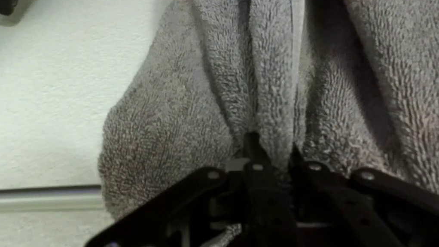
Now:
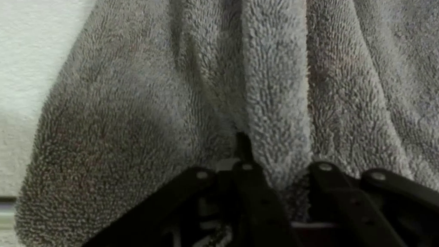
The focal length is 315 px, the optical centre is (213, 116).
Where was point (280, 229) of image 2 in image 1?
on the gripper
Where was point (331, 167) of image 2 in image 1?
on the gripper
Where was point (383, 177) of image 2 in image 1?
on the gripper
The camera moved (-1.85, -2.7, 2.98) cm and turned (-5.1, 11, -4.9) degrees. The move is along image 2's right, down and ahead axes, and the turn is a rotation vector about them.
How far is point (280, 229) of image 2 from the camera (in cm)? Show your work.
Match in image 1: it moves with the camera, so can't triangulate
Depth ~ 8.5 cm
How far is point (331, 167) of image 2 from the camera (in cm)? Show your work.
Match in image 1: it moves with the camera, so can't triangulate
Depth ~ 12.9 cm
